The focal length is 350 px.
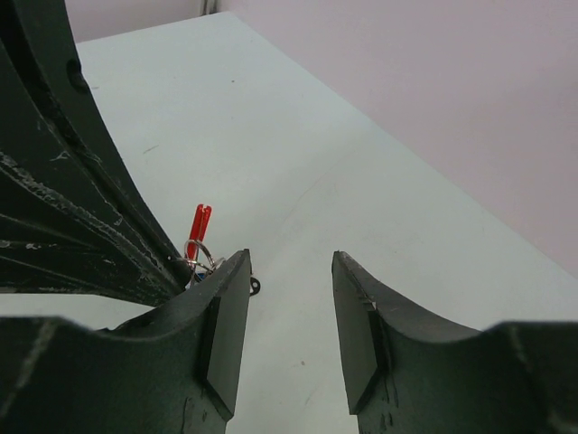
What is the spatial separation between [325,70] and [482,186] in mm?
368

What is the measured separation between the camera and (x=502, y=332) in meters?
0.035

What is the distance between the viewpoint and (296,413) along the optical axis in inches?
13.64

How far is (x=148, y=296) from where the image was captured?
0.421 ft

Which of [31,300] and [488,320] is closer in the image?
[31,300]

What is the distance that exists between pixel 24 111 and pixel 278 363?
0.342 m

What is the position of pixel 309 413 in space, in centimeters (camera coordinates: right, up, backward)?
(1.6, -19.4, -35.0)

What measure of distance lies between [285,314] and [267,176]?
20.9 centimetres

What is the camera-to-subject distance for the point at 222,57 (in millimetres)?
658

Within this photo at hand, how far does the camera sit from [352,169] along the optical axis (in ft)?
1.939

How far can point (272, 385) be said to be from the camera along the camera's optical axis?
355mm

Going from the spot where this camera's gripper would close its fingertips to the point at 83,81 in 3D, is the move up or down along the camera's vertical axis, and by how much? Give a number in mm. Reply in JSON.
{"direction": "up", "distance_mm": 56}

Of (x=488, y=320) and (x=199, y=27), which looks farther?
(x=199, y=27)

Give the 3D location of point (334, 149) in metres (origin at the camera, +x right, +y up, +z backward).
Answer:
(0.071, 0.119, -0.606)

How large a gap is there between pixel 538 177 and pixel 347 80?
14.64 inches

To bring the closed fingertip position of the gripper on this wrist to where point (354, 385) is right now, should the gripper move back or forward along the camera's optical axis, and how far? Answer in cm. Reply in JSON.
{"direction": "back", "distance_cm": 4.9}

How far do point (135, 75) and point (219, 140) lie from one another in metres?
0.180

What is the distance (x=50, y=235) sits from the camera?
103 mm

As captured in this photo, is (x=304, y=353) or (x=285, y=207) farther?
(x=285, y=207)

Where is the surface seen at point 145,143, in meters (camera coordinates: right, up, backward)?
(-0.204, 0.105, -0.486)

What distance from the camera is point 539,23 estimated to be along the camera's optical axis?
46.4 cm

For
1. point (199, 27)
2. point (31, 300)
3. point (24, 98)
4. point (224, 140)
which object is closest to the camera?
point (24, 98)

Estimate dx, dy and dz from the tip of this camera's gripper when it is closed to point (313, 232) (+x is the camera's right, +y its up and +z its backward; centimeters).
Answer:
(3.0, -0.2, -34.0)

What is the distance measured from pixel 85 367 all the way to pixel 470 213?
669 millimetres

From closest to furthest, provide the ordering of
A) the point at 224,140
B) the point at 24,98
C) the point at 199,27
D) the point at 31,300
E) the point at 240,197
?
the point at 24,98 → the point at 31,300 → the point at 240,197 → the point at 224,140 → the point at 199,27

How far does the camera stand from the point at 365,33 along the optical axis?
0.610m

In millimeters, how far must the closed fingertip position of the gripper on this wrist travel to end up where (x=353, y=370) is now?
57
